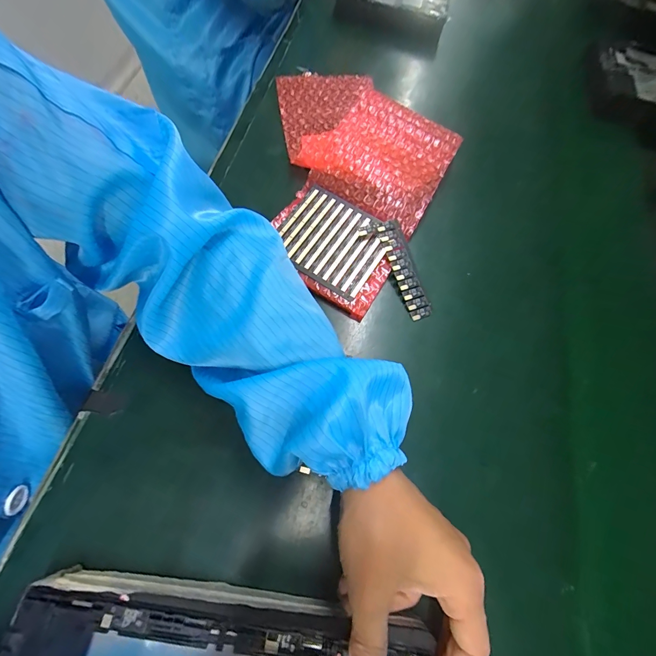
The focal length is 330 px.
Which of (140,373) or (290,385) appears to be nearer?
(290,385)

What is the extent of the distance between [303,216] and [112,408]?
0.757 ft

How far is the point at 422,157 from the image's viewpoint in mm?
351

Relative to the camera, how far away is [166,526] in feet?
0.769

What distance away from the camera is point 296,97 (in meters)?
0.399

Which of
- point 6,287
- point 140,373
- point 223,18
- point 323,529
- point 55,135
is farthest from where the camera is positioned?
point 223,18

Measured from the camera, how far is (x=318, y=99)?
400 millimetres

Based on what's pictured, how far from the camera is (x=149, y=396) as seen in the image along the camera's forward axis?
26.4 centimetres

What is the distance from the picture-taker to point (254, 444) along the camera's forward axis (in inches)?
8.57

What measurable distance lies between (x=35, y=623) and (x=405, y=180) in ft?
1.390

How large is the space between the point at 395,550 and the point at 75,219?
0.249m

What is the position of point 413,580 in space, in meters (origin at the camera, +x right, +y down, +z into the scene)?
(0.046, 0.135, 0.178)

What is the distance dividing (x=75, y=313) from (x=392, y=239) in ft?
0.865

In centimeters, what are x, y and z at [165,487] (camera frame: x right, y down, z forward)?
(-11.8, 11.7, 24.3)

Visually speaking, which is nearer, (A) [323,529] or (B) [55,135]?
(B) [55,135]

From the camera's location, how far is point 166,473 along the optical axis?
0.246m

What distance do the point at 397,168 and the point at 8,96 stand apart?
0.291m

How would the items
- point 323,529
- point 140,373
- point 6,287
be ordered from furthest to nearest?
point 140,373 > point 323,529 > point 6,287

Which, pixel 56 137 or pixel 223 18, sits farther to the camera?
pixel 223 18

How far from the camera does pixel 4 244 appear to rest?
18.1cm

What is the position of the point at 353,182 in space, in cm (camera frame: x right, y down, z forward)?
(2.5, -14.5, 33.2)

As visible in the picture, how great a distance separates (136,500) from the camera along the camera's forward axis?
0.784 feet
